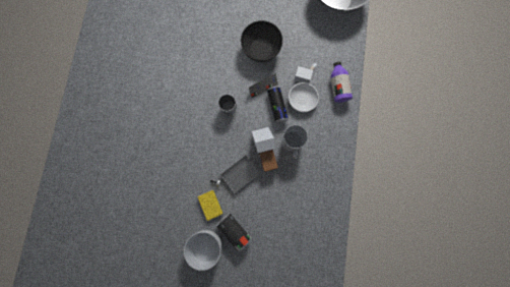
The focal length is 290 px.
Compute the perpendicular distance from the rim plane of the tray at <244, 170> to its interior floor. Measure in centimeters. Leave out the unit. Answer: 1.9
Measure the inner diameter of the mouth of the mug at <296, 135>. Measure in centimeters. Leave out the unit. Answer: 8.1
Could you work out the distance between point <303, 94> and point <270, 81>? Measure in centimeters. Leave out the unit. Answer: 13.7
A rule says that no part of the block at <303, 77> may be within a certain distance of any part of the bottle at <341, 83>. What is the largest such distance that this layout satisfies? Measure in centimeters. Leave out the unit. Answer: 7.1
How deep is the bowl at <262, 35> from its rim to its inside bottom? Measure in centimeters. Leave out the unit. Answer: 6.7
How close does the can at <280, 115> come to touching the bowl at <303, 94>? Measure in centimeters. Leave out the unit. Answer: 2.0
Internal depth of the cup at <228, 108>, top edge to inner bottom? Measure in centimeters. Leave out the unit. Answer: 7.5
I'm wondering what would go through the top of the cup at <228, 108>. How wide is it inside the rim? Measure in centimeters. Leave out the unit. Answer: 6.2
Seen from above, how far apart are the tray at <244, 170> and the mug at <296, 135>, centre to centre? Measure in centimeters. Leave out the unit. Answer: 23.1
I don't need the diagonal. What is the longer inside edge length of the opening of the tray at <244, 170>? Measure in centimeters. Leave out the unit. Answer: 11.7
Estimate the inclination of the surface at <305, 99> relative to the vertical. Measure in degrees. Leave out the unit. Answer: 88
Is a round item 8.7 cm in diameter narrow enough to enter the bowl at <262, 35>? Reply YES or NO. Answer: YES
